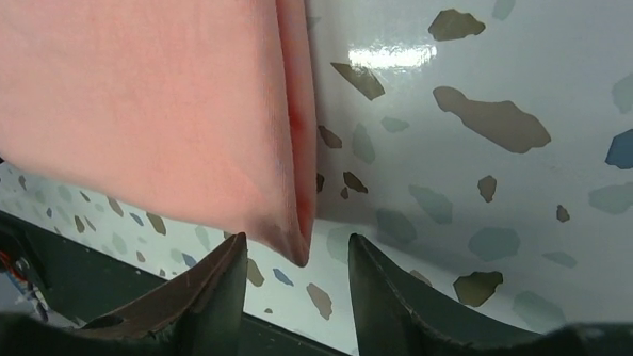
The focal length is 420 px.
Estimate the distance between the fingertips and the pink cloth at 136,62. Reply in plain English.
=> Straight-line range from the fingertips to the pink cloth at 136,62: 3.4in.
